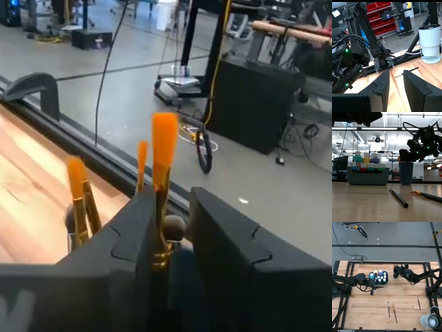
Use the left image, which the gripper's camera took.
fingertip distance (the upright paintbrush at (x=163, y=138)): 0.03 metres.
